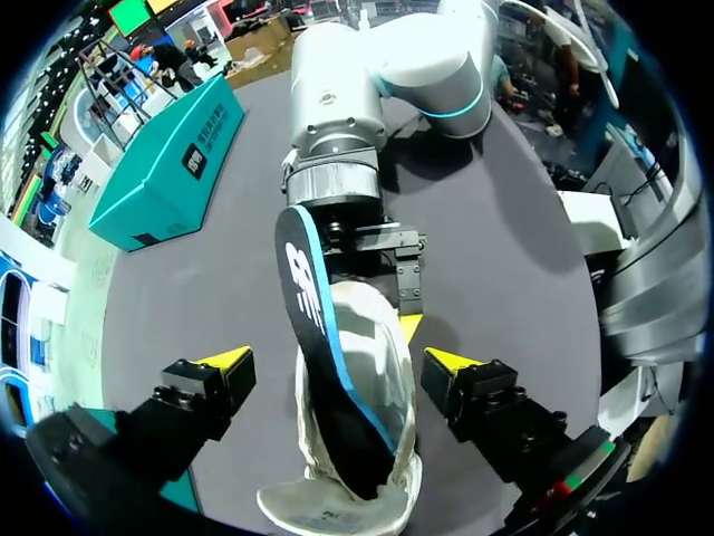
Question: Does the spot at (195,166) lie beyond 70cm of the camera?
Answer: no

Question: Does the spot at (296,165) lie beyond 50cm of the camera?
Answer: no

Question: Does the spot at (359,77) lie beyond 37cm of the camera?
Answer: no

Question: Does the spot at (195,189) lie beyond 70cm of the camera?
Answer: no

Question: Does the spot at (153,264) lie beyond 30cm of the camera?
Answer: yes

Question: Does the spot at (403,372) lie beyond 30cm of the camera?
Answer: no

